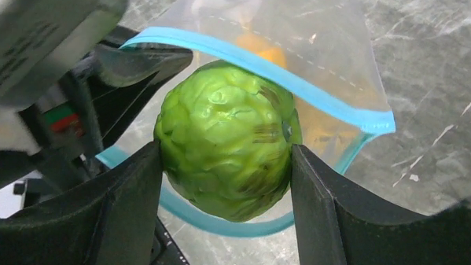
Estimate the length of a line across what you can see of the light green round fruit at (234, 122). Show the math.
Actual size ~ 5.8 cm
Edges: (200, 209), (254, 75)
Size in pixels = sqrt((254 - 200)**2 + (209 - 75)**2) = 144 px
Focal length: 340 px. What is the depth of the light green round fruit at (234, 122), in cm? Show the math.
Depth = focal length * actual size / size in pixels = 340 * 5.8 / 144 = 13.7 cm
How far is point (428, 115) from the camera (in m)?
0.340
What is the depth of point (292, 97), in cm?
15.2
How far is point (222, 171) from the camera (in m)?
0.126
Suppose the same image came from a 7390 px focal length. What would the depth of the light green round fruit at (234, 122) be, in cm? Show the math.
Depth = focal length * actual size / size in pixels = 7390 * 5.8 / 144 = 297.7 cm
